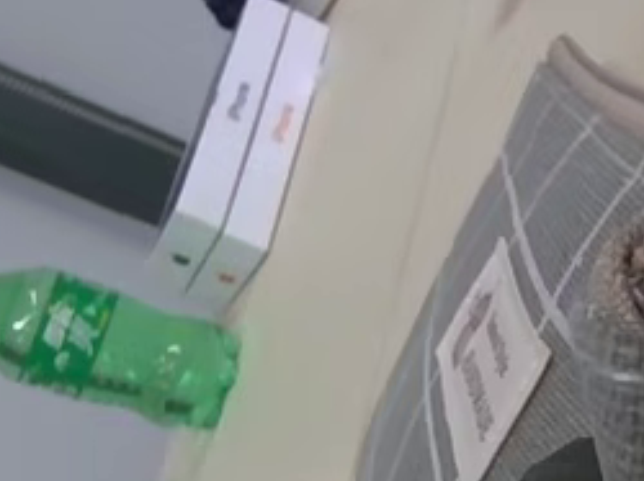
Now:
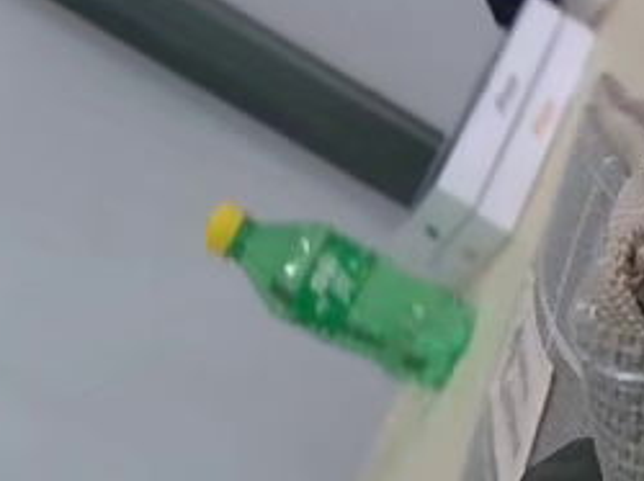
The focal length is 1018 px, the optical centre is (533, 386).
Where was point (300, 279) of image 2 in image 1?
[31, 333]
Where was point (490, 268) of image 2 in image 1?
[248, 292]
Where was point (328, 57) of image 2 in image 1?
[44, 76]
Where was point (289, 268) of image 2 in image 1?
[17, 324]
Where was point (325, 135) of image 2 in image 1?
[54, 160]
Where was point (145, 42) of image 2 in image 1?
out of view
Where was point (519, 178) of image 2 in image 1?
[265, 192]
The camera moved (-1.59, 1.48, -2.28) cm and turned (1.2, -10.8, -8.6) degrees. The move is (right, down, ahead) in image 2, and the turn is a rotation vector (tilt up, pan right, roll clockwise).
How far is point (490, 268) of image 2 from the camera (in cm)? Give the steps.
Match in image 1: (248, 292)
Lens distortion: small
Corrected for the turn = (248, 292) rotated by (-1.2, 10.8, 8.6) degrees = (461, 290)
Shift in x = 461 - 490 = -29 px
Pixels from centre = 461 - 533 = -72 px
Depth = (focal length * move right - pixels from centre * move ahead) / shift = (1018 * (-1.59) - (-72) * (-2.28)) / (-29) = (-1618.62 - 164.16) / (-29) = -1782.78 / (-29) = 61.5 cm
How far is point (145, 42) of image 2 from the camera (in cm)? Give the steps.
Match in image 1: out of view, so can't triangulate
Depth by eye: about 91.6 cm
